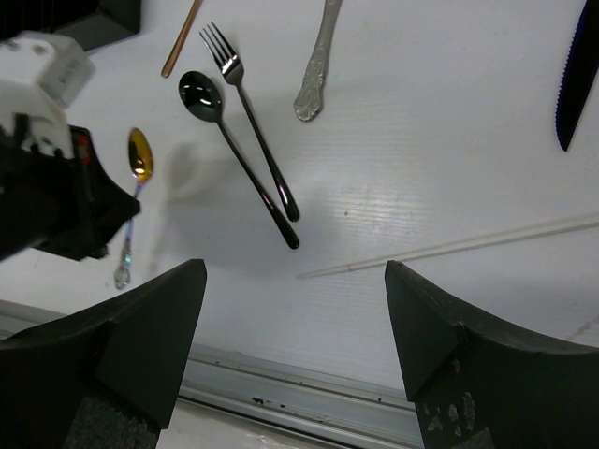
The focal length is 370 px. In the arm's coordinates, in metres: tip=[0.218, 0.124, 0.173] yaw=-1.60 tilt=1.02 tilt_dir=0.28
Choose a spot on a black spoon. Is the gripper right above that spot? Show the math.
Black spoon: at (198, 93)
Spot straight below the gripper: (392, 259)
Offset right in the image ≈ -0.177 m
Offset up in the image ≈ 0.159 m
Image right, in the arm's axes = (cos(yaw), sin(yaw)) = (cos(-1.60), sin(-1.60)) = (-0.029, -1.000)
Image up, in the arm's axes = (-sin(yaw), cos(yaw)) = (1.000, -0.029)
Move = offset right × image right + offset up × image up = -0.177 × (-0.029, -1.000) + 0.159 × (1.000, -0.029) = (0.164, 0.172) m
New position = tip + move = (0.218, 0.124) + (0.164, 0.172) = (0.382, 0.296) m
Length of the move = √(0.164² + 0.172²) = 0.238 m
Lined up (within 0.02 m)? 0.238 ≥ 0.02, so no
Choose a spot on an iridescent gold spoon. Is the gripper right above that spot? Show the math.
Iridescent gold spoon: at (140, 152)
Spot straight below the gripper: (392, 259)
Offset right in the image ≈ -0.230 m
Offset up in the image ≈ 0.103 m
Image right, in the arm's axes = (cos(yaw), sin(yaw)) = (cos(-1.60), sin(-1.60)) = (-0.029, -1.000)
Image up, in the arm's axes = (-sin(yaw), cos(yaw)) = (1.000, -0.029)
Move = offset right × image right + offset up × image up = -0.230 × (-0.029, -1.000) + 0.103 × (1.000, -0.029) = (0.110, 0.227) m
New position = tip + move = (0.218, 0.124) + (0.110, 0.227) = (0.328, 0.351) m
Length of the move = √(0.110² + 0.227²) = 0.252 m
Lined up (within 0.02 m)? 0.252 ≥ 0.02, so no
